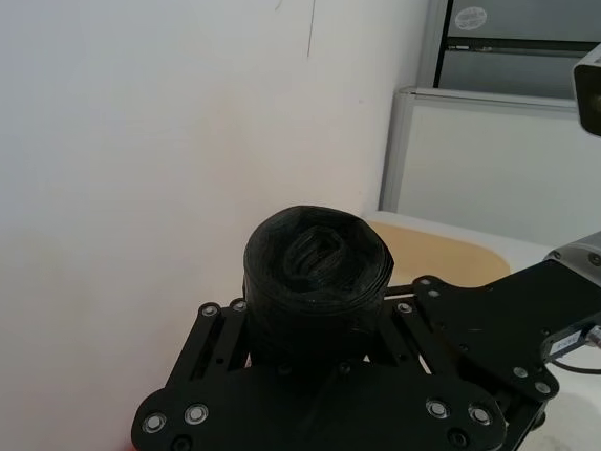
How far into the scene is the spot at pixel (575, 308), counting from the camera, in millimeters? about 207 mm
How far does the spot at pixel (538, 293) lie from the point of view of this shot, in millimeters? about 216 mm
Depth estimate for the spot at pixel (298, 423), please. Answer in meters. about 0.108 m
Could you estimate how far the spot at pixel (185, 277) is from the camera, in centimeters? about 31.1 cm
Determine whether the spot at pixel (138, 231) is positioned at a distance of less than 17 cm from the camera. no
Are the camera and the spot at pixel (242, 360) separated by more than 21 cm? no
